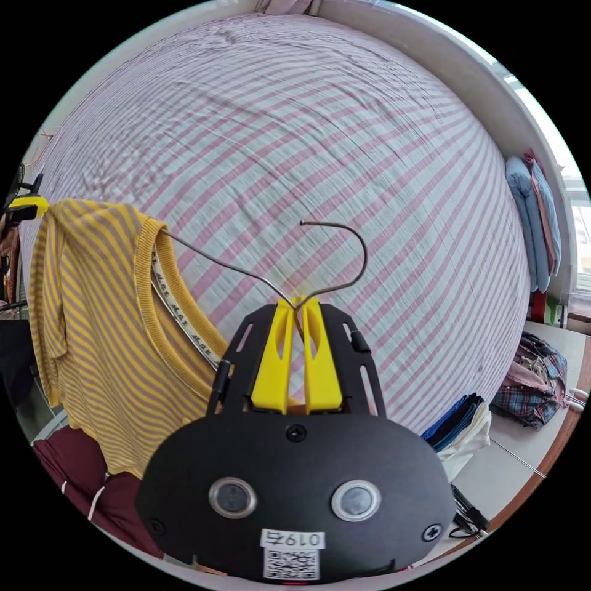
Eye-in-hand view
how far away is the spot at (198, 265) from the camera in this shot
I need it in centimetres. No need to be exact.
About 16 cm

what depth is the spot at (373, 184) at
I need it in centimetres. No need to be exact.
About 17 cm

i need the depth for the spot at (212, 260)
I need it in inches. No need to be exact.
About 6 in

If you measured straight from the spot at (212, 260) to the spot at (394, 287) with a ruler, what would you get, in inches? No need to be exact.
About 8 in

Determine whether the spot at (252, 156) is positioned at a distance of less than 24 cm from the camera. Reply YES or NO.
YES

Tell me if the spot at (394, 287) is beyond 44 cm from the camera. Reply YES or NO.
NO

